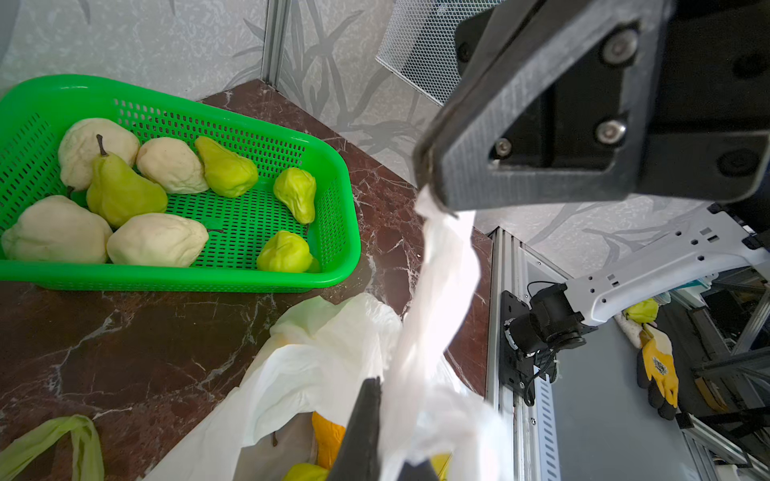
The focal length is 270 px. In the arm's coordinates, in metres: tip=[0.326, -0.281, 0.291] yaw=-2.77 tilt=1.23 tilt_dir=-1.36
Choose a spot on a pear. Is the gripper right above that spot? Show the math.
Pear: pixel (231, 172)
Where the gripper would land: (383, 391)
Offset right in the image ≈ -0.149 m
Offset up in the image ≈ 0.301 m
Image right, in the arm's axes = (cos(yaw), sin(yaw)) = (cos(-2.77), sin(-2.77)) = (-0.932, -0.363)
Image up, in the arm's axes = (-sin(yaw), cos(yaw)) = (0.363, -0.932)
Move = offset right · image right + offset up · image up = -0.149 · (-0.932, -0.363) + 0.301 · (0.363, -0.932) = (0.248, -0.226) m
New position = tip + move = (0.326, -0.281) + (0.248, -0.226) = (0.574, -0.507) m
Length of the move = √(0.248² + (-0.226)²) = 0.336 m
Lined up (within 0.02 m)? 0.336 ≥ 0.02, so no
